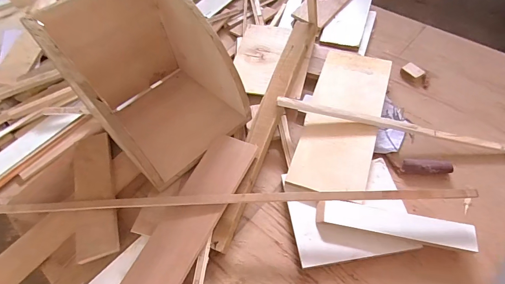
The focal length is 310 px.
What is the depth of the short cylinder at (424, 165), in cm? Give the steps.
Opposite edges: (401, 166), (453, 168)
Real span: about 11.8 cm
Span in the image = sqrt((453 - 401)^2 + (168 - 166)^2) = 52 px
Distance = focal length * real span / span in the image = 310 * 11.8 / 52 = 70.3 cm
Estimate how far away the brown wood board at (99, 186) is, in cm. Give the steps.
Opposite edges: (94, 135), (97, 259)
Real span: about 29.1 cm
Span in the image = sqrt((97 - 94)^2 + (259 - 135)^2) = 124 px
Distance = focal length * real span / span in the image = 310 * 29.1 / 124 = 72.8 cm
